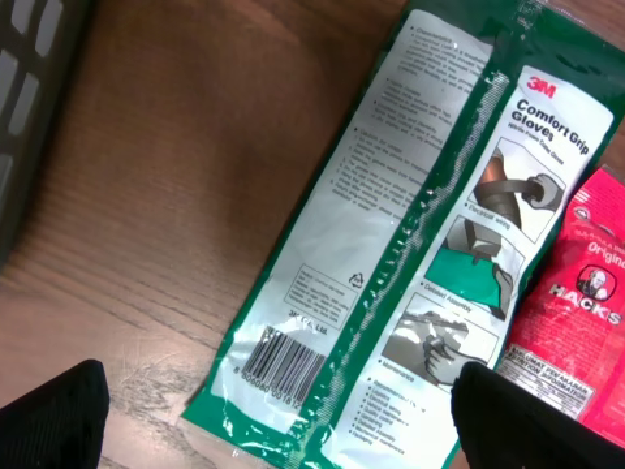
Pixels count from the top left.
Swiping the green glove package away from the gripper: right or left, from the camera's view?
right
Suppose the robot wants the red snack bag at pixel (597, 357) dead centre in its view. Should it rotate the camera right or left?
right
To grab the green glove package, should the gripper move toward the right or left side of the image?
right
